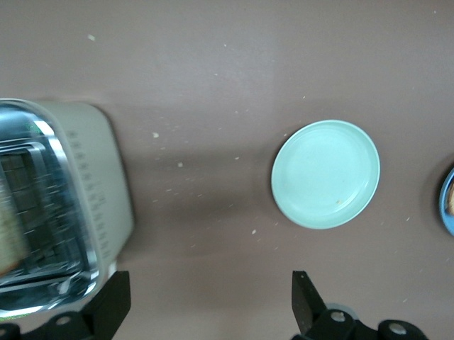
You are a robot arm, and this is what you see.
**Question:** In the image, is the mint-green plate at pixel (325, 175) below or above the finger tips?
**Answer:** Above.

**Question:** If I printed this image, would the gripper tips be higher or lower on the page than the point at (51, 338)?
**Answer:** Higher.

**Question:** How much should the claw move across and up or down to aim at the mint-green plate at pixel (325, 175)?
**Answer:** 7.3 inches to the right and 1.1 inches up.

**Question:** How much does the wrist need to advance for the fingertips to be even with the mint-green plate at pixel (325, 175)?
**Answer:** About 13.5 inches.

